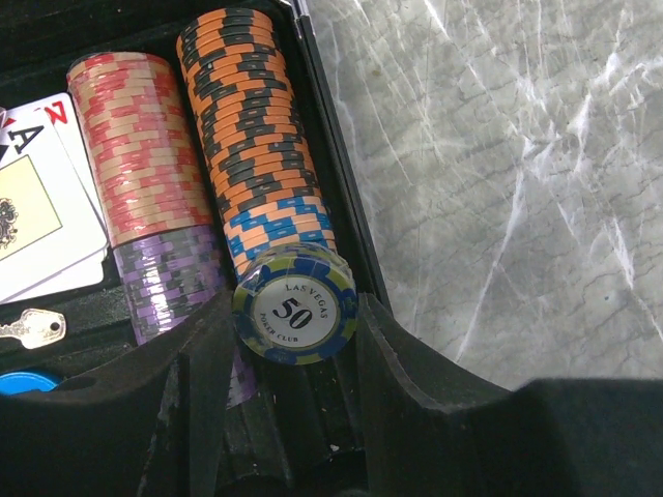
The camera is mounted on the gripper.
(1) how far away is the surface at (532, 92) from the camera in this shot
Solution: 20.5 centimeters
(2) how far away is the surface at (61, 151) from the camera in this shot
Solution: 17.5 centimeters
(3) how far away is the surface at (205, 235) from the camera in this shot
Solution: 16.6 centimeters
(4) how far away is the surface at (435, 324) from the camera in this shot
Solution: 20.4 centimeters
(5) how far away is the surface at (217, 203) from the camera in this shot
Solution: 17.7 centimeters
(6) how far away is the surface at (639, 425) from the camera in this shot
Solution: 3.2 centimeters
